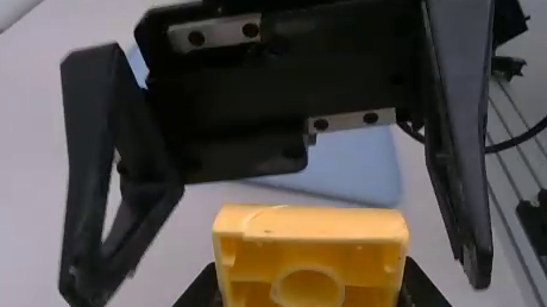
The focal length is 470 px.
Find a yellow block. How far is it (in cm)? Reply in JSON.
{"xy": [309, 276], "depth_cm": 7.7}
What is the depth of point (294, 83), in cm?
16.0
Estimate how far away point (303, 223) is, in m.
0.074
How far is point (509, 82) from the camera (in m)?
0.862
